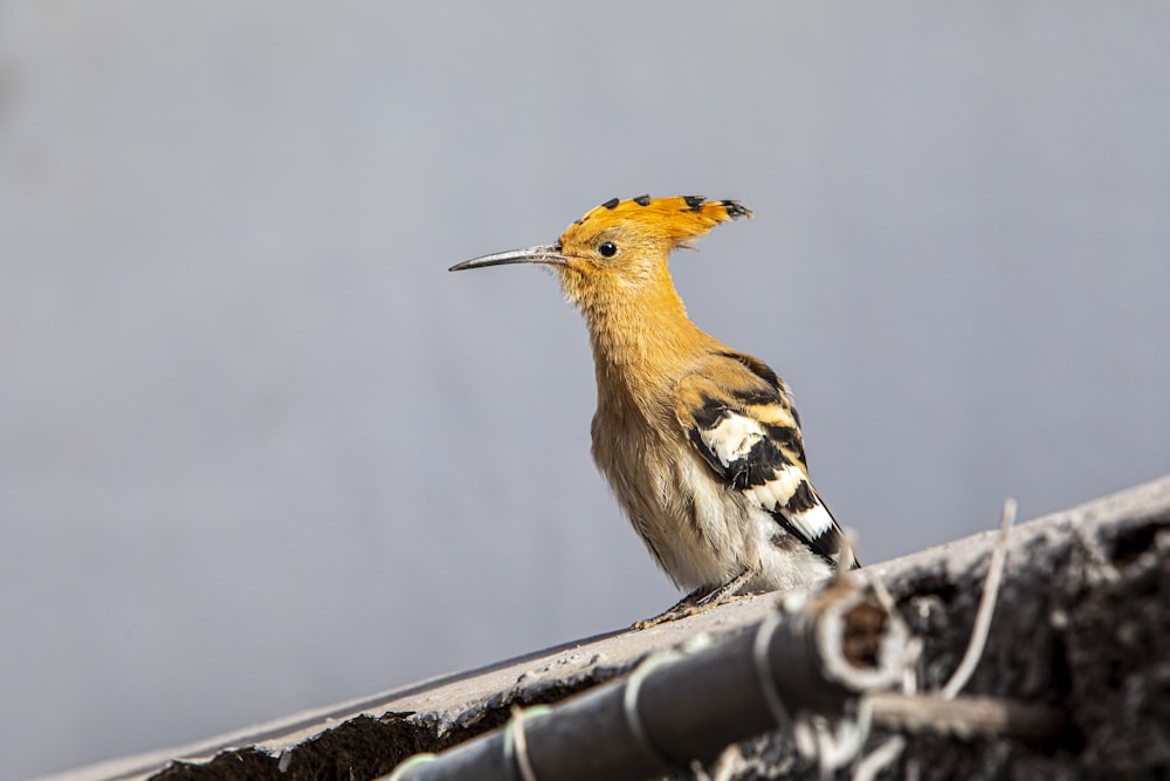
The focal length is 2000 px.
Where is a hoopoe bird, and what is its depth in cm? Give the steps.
Location: (686, 413)
Opposite edges: (594, 210), (770, 589)
Span in the image = √((770 − 594)² + (589 − 210)²) = 418 px
Actual span ≈ 17.5 cm
Depth = focal length × actual span / span in the image = 2000 × 17.5 / 418 = 83.7 cm
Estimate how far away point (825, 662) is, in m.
0.426
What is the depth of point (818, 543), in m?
0.831
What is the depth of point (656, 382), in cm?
84.1
